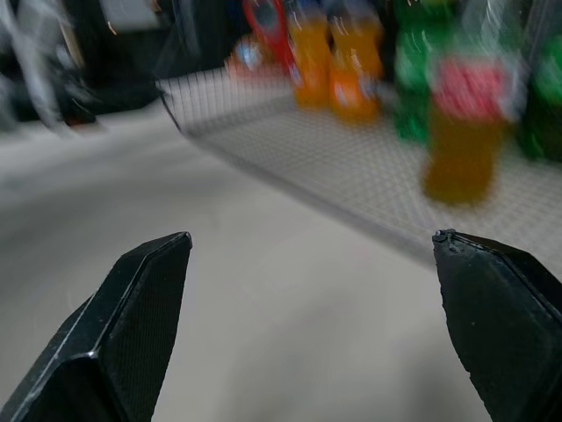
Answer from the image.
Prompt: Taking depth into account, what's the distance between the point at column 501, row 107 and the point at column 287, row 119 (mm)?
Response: 302 mm.

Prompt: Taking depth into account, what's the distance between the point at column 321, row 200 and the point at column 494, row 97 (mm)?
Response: 149 mm.

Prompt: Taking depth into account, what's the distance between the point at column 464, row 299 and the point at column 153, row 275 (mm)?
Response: 72 mm.

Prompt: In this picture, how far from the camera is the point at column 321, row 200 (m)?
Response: 0.311 m.

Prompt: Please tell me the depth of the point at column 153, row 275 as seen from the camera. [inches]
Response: 2.9 in.

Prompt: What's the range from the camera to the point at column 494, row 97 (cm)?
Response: 24.1 cm.

